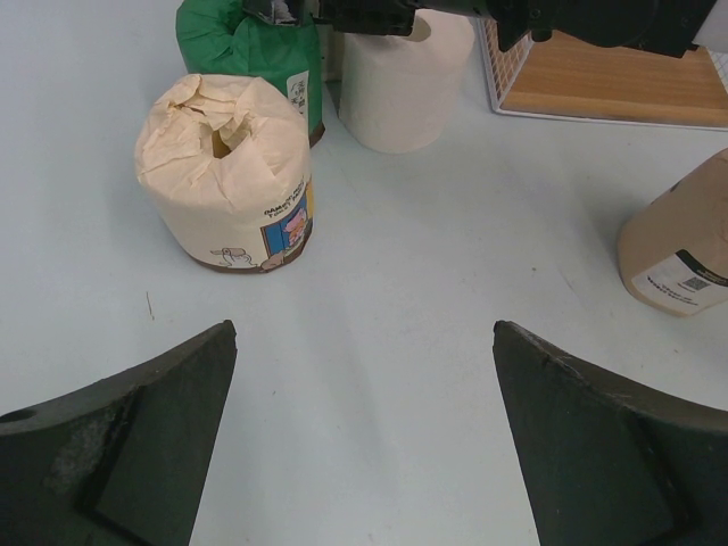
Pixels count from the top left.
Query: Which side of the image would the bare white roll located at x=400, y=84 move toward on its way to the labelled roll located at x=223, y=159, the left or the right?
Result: left
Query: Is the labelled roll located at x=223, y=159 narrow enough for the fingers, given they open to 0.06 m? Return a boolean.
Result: false
